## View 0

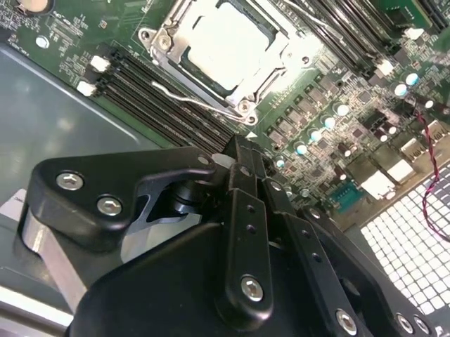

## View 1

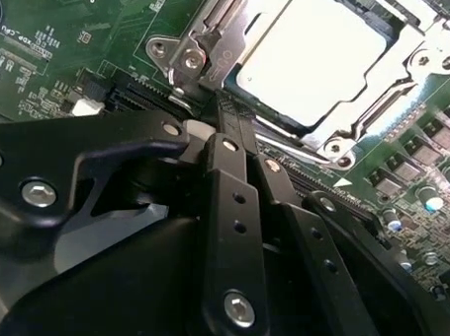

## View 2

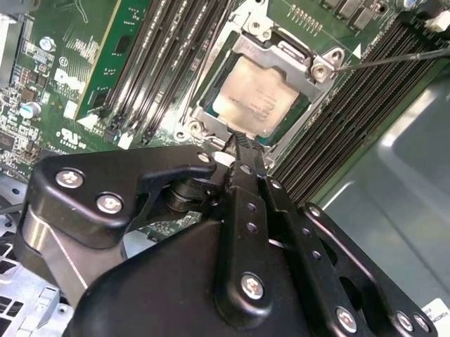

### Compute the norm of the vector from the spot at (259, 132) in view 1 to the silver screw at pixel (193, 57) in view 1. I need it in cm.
About 4.3 cm.

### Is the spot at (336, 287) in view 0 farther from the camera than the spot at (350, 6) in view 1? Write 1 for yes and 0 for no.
0

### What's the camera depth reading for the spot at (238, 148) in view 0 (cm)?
About 14.4 cm.

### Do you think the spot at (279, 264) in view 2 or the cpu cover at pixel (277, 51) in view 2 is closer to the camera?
The spot at (279, 264) in view 2.

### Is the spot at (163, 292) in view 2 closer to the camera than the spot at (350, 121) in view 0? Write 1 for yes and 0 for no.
1

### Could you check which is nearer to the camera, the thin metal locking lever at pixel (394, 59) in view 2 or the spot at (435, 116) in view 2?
The thin metal locking lever at pixel (394, 59) in view 2.

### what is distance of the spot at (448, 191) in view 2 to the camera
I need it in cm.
About 13.9 cm.

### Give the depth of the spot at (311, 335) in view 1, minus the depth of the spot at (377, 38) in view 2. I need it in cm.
-8.7 cm.

